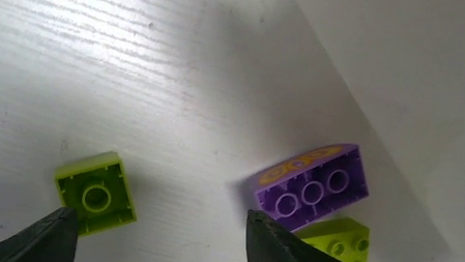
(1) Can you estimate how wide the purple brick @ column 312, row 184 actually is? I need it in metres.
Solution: 0.035 m
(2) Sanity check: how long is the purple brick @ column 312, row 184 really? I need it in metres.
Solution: 0.061 m
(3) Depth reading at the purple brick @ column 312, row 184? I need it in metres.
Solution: 0.220 m
